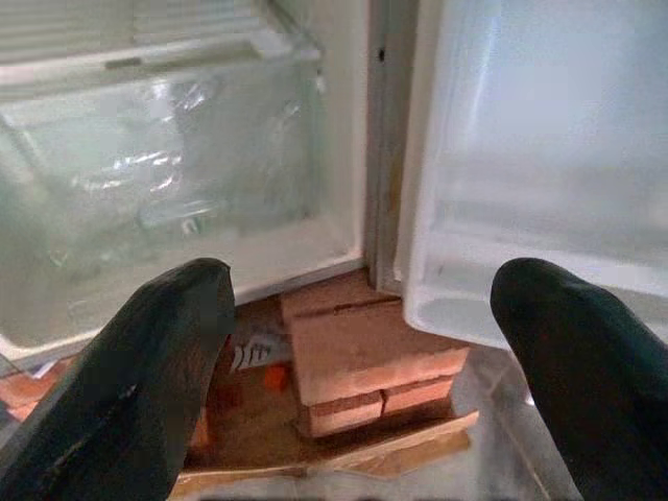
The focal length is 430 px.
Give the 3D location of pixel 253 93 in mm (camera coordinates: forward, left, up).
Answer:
(436, 85, 160)

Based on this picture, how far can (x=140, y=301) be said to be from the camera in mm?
72

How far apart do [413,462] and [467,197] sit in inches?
15.73

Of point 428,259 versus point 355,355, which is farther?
point 355,355

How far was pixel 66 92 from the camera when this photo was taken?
385mm

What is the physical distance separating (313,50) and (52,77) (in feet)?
0.768

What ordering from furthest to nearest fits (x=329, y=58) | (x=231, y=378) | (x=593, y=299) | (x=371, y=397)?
(x=231, y=378) > (x=371, y=397) > (x=329, y=58) > (x=593, y=299)

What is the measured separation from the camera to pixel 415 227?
1.049 ft

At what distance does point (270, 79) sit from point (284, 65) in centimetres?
2.0

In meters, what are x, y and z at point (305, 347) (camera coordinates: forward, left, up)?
(0.482, 0.035, -0.111)

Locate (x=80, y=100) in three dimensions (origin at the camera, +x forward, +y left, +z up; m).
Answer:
(0.396, 0.240, 0.140)

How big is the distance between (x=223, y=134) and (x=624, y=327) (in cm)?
44.8

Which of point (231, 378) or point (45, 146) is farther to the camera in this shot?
point (231, 378)

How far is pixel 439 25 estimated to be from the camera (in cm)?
22.7

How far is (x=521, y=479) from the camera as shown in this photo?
22.55 inches

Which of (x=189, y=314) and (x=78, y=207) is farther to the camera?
(x=78, y=207)

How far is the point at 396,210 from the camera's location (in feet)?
1.390

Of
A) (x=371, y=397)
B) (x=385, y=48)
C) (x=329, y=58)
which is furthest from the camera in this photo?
(x=371, y=397)

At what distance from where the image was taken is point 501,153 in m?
0.338

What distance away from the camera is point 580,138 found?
0.312 m

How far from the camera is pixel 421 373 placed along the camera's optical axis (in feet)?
1.631

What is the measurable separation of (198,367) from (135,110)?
40.9cm

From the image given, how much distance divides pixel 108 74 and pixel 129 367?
0.405m
